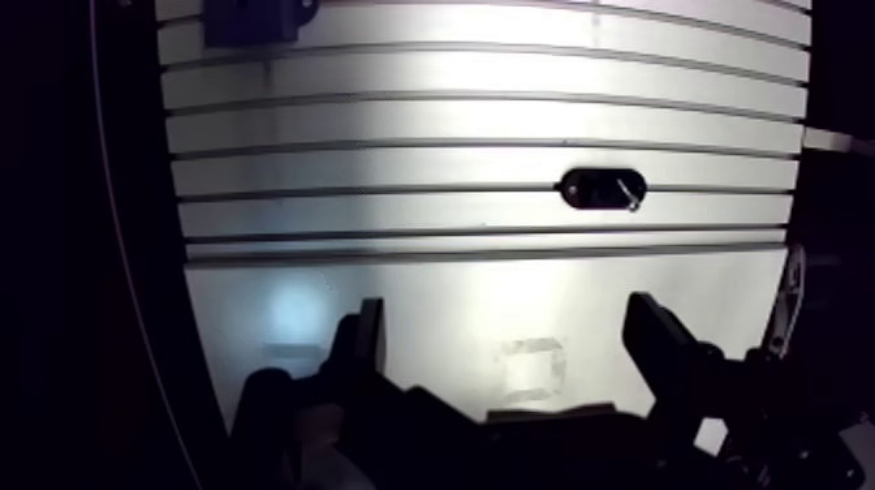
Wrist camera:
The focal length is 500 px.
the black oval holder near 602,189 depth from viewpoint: 52 cm
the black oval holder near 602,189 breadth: 5 cm
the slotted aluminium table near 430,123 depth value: 50 cm
